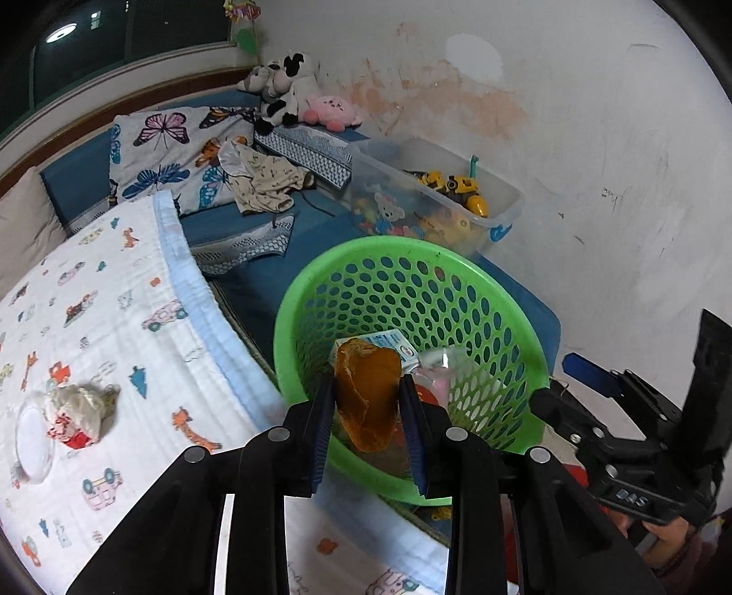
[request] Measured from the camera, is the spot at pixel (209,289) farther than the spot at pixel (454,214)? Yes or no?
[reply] no
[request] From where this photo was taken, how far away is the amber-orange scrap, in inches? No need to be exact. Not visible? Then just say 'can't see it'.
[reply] 4
